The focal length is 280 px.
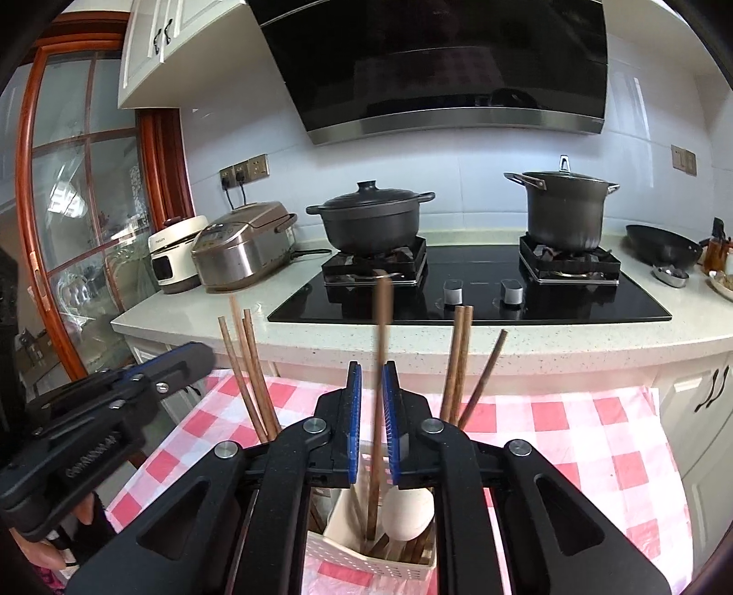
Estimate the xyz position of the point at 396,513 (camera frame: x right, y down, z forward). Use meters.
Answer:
(0.018, 0.135, 0.144)

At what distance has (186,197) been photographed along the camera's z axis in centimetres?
106.7

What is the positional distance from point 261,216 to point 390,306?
490mm

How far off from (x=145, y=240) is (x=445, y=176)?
1.446 metres

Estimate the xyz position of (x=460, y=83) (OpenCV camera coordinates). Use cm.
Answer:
(23.8, -56.4, 53.9)

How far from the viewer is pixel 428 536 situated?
15.2 cm

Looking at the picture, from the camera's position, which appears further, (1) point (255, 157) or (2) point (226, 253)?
(1) point (255, 157)

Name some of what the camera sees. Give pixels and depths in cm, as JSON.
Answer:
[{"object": "white spoon", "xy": [408, 513], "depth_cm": 14.1}]

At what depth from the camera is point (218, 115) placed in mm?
878

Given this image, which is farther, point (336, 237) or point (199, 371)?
point (336, 237)

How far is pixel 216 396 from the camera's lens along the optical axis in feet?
1.580

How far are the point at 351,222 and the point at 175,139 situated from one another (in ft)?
3.665

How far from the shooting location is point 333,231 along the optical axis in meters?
0.612

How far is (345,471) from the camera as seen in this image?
0.213ft

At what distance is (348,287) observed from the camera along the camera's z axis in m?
0.616

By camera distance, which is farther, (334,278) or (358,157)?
(358,157)

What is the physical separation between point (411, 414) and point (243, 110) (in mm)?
1213

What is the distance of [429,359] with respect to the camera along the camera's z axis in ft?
1.231
